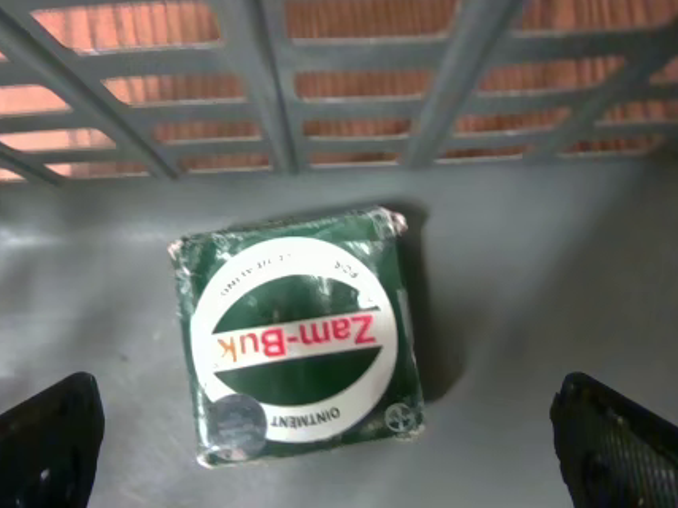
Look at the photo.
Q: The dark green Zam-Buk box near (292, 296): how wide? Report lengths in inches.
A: 2.4 in
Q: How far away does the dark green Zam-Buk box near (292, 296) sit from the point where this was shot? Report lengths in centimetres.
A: 14.2 cm
